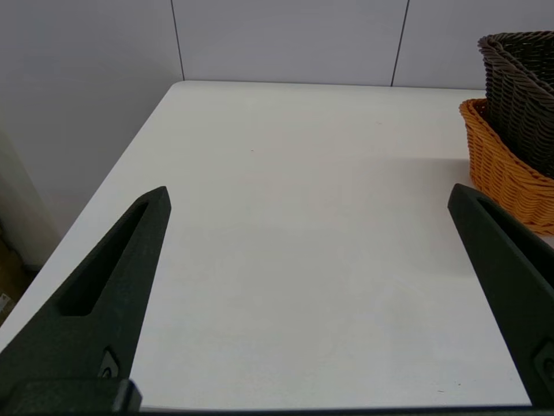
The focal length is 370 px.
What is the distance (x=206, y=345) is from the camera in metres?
0.297

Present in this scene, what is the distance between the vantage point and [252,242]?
1.266 feet

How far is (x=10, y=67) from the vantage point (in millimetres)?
723

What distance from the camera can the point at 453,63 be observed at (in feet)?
2.230

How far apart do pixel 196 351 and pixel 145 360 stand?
0.039 meters

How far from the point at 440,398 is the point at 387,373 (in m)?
0.040

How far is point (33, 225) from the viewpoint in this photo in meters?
1.033

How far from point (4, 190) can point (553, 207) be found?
1136 mm

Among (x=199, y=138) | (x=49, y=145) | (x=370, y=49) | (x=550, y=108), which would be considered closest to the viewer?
(x=550, y=108)

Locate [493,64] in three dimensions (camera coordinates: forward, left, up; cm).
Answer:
(39.0, -23.1, 15.3)

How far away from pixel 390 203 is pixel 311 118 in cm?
22.7

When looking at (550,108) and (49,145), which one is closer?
(550,108)

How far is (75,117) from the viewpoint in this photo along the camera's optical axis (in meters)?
0.784

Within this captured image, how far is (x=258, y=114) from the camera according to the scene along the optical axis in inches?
23.74

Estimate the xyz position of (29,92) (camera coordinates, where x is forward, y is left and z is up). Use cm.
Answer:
(75.4, 49.4, 23.1)

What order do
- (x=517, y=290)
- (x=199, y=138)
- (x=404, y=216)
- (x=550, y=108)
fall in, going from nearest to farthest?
1. (x=517, y=290)
2. (x=550, y=108)
3. (x=404, y=216)
4. (x=199, y=138)

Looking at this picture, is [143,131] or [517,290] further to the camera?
[143,131]

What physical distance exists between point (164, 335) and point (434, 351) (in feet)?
0.720

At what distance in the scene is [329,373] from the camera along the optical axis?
0.279 m

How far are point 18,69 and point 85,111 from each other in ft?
0.430

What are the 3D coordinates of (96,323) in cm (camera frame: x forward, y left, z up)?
(7.3, 3.5, -2.2)

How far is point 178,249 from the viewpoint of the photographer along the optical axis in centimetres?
37.7
